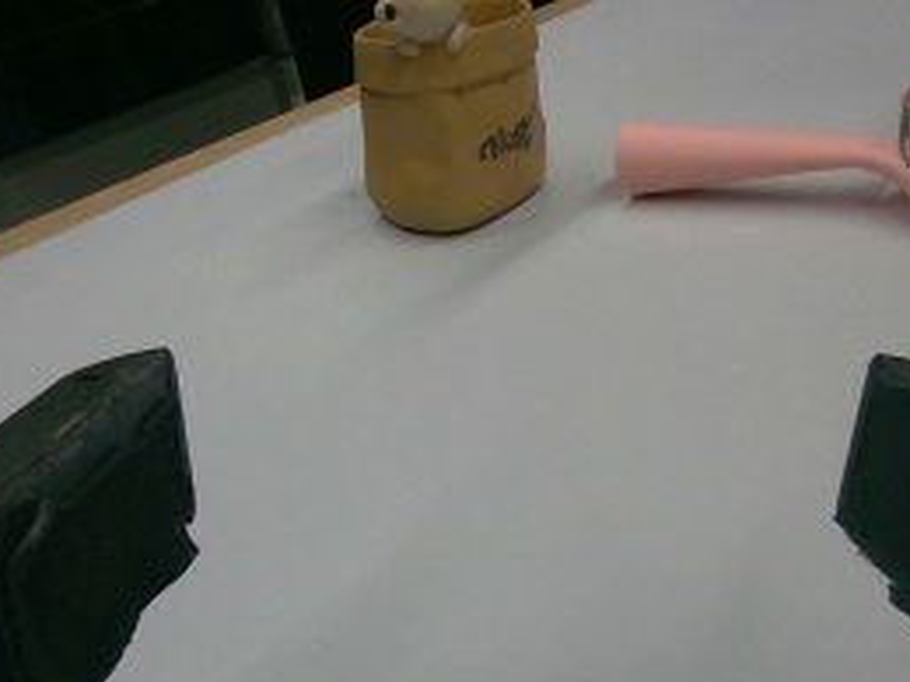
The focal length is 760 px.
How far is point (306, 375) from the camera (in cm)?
26.3
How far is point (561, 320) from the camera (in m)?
0.267
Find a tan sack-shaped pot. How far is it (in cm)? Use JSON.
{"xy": [453, 113], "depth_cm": 29.7}
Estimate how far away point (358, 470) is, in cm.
22.1
